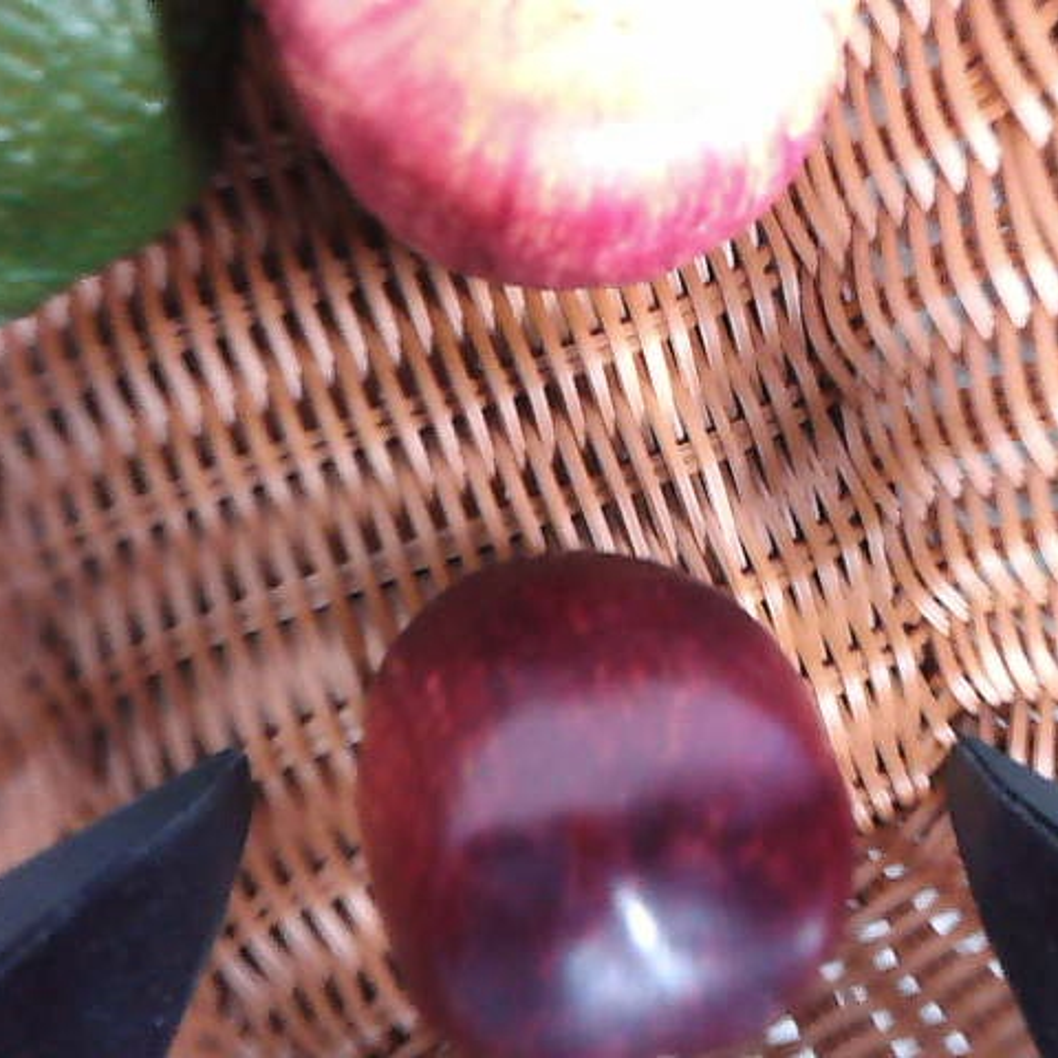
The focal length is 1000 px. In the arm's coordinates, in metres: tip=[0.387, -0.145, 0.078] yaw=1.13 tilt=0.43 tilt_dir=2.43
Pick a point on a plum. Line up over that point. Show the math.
Plum: pixel (609, 805)
Spot straight below the gripper: (610, 770)
Error right in the image: about -0.002 m
Error up in the image: about -0.001 m
Image right, in the arm's axes = (cos(yaw), sin(yaw)) = (cos(1.13), sin(1.13)) = (0.427, 0.904)
Image up, in the arm's axes = (-sin(yaw), cos(yaw)) = (-0.904, 0.427)
Move = error right * image right + error up * image up = -0.002 * (0.427, 0.904) + (-0.001) * (-0.904, 0.427) = (0.000, -0.002) m
Target = tip + move = (0.387, -0.145) + (0.000, -0.002) = (0.387, -0.147) m
Distance to move = sqrt(0.000^2 + (-0.002)^2) = 0.002 m
Lined up to begin with (within 0.02 m)? 0.002 < 0.02, so yes
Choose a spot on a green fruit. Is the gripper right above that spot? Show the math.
Green fruit: pixel (27, 131)
Spot straight below the gripper: (610, 770)
Error right in the image: about -0.066 m
Error up in the image: about 0.074 m
Image right, in the arm's axes = (cos(yaw), sin(yaw)) = (cos(1.13), sin(1.13)) = (0.427, 0.904)
Image up, in the arm's axes = (-sin(yaw), cos(yaw)) = (-0.904, 0.427)
Move = error right * image right + error up * image up = -0.066 * (0.427, 0.904) + 0.074 * (-0.904, 0.427) = (-0.095, -0.028) m
Target = tip + move = (0.387, -0.145) + (-0.095, -0.028) = (0.292, -0.173) m
Distance to move = sqrt((-0.095)^2 + (-0.028)^2) = 0.099 m
Lined up (within 0.02 m)? 0.099 >= 0.02, so no
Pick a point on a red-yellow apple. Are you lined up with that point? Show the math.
Red-yellow apple: pixel (563, 122)
Spot straight below the gripper: (610, 770)
Error right in the image: about -0.008 m
Error up in the image: about 0.069 m
Image right, in the arm's axes = (cos(yaw), sin(yaw)) = (cos(1.13), sin(1.13)) = (0.427, 0.904)
Image up, in the arm's axes = (-sin(yaw), cos(yaw)) = (-0.904, 0.427)
Move = error right * image right + error up * image up = -0.008 * (0.427, 0.904) + 0.069 * (-0.904, 0.427) = (-0.066, 0.022) m
Target = tip + move = (0.387, -0.145) + (-0.066, 0.022) = (0.321, -0.123) m
Distance to move = sqrt((-0.066)^2 + 0.022^2) = 0.070 m
Lined up (within 0.02 m)? 0.070 >= 0.02, so no
